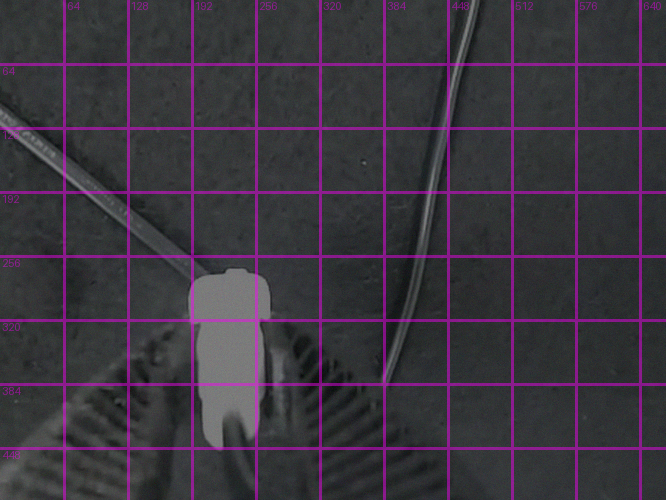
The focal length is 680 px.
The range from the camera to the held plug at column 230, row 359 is 12.0 centimetres.
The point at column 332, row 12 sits 15.9 centimetres from the camera.
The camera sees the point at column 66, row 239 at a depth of 16.0 centimetres.
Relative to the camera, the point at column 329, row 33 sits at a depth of 16.0 centimetres.
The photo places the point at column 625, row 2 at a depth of 16.8 centimetres.
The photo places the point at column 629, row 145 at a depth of 17.4 centimetres.
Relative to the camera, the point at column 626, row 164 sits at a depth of 17.5 centimetres.
